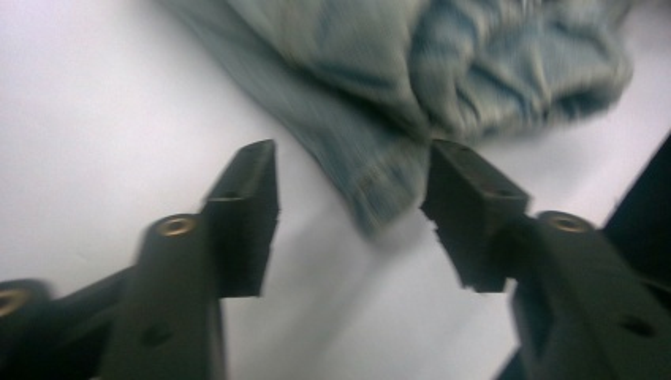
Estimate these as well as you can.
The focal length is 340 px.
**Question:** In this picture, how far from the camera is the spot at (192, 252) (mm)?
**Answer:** 65 millimeters.

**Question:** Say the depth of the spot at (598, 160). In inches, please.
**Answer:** 5.6 inches.

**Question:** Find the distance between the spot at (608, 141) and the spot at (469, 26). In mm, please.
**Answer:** 92 millimeters.

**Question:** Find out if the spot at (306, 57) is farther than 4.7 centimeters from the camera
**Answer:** Yes.

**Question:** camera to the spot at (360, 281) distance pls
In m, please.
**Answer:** 0.111 meters.

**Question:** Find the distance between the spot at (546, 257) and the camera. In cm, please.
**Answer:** 6.3 centimeters.

